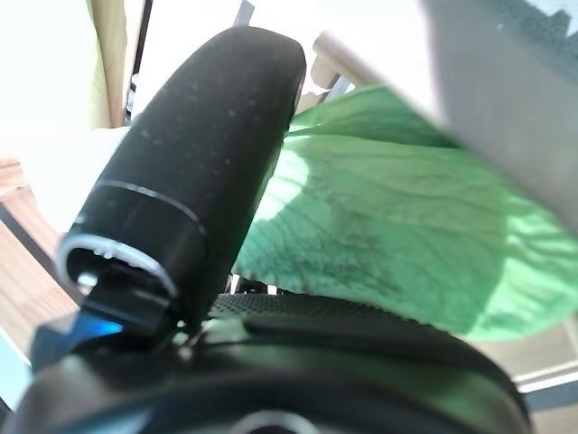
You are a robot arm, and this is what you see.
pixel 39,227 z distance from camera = 31.2 cm
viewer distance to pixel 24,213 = 31.2 cm
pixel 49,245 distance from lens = 30.6 cm
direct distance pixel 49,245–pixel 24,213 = 4.9 cm
